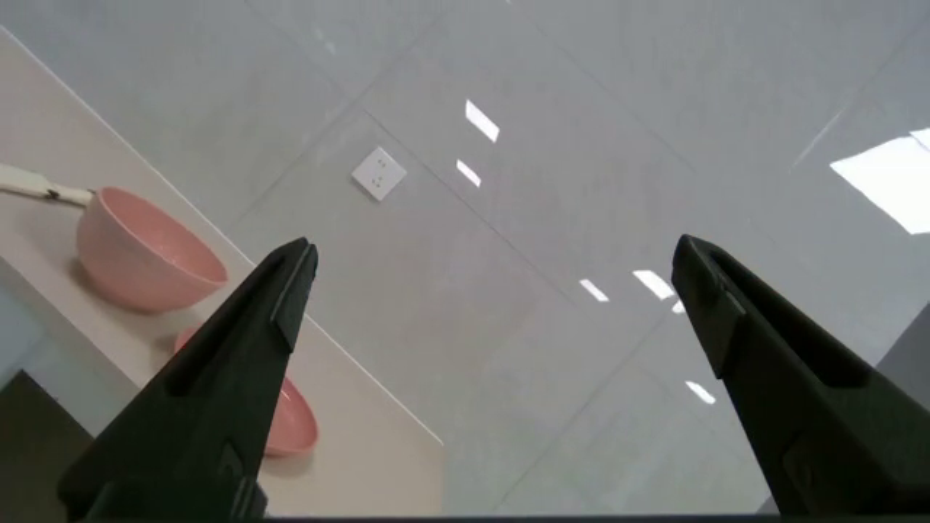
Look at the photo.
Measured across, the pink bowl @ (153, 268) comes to 12.8 centimeters.
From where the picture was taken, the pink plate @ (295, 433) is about 50.9 centimeters away.
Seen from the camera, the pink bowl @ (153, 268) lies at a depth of 43.5 centimeters.
